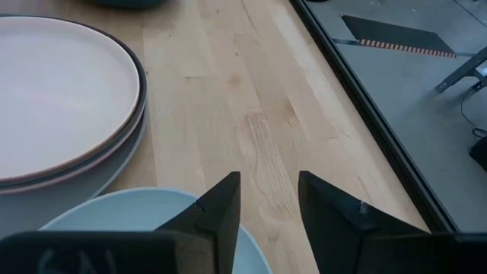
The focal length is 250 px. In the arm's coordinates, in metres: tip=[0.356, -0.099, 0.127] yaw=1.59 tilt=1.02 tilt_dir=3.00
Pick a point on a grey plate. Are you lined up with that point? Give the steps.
Grey plate: at (29, 208)
Going straight down, the gripper lands at: (217, 247)
Error right in the picture ≈ -0.146 m
Error up in the picture ≈ 0.015 m
Picture right, in the arm's axes = (cos(yaw), sin(yaw)) = (cos(1.59), sin(1.59)) = (-0.019, 1.000)
Picture up, in the arm's axes = (-sin(yaw), cos(yaw)) = (-1.000, -0.019)
Move = error right · picture right + error up · picture up = -0.146 · (-0.019, 1.000) + 0.015 · (-1.000, -0.019) = (-0.012, -0.146) m
New position = tip + move = (0.356, -0.099) + (-0.012, -0.146) = (0.344, -0.245) m
Length of the move = √((-0.012)² + (-0.146)²) = 0.146 m
Lined up (within 0.02 m)? 0.146 ≥ 0.02, so no
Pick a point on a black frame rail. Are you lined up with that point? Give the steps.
Black frame rail: at (437, 218)
Going straight down, the gripper lands at: (217, 247)
Error right in the picture ≈ 0.256 m
Error up in the picture ≈ 0.046 m
Picture right, in the arm's axes = (cos(yaw), sin(yaw)) = (cos(1.59), sin(1.59)) = (-0.019, 1.000)
Picture up, in the arm's axes = (-sin(yaw), cos(yaw)) = (-1.000, -0.019)
Move = error right · picture right + error up · picture up = 0.256 · (-0.019, 1.000) + 0.046 · (-1.000, -0.019) = (-0.051, 0.255) m
New position = tip + move = (0.356, -0.099) + (-0.051, 0.255) = (0.305, 0.156) m
Length of the move = √((-0.051)² + 0.255²) = 0.260 m
Lined up (within 0.02 m)? 0.260 ≥ 0.02, so no
